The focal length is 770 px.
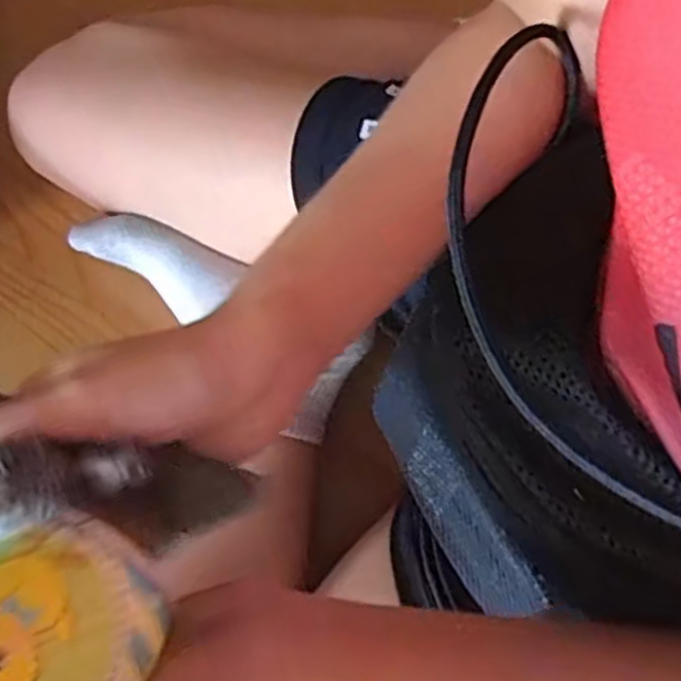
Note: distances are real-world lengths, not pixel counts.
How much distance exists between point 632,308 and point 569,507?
76 millimetres

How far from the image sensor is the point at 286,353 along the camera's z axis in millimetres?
264

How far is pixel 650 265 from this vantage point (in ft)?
0.746

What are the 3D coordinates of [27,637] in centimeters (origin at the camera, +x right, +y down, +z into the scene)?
(-7.8, 7.4, 18.8)

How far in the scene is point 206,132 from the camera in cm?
46.8

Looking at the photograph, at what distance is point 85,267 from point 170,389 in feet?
1.149

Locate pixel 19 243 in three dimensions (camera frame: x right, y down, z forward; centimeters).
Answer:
(-23.9, -7.2, 54.3)

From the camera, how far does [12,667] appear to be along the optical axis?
0.600 ft

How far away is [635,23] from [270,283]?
13.7cm

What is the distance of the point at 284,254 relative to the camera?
10.79 inches

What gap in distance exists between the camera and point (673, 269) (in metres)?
0.220

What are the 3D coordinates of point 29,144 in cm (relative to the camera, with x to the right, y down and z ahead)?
(-21.5, -13.5, 49.9)

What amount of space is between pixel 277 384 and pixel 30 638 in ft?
0.360

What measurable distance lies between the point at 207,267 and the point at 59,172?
0.399 feet

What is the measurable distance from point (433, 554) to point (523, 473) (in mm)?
100

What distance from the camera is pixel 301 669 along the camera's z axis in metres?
0.224

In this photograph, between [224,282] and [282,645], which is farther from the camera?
[224,282]

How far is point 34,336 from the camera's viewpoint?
0.526 meters

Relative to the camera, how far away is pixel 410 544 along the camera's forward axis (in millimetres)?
409
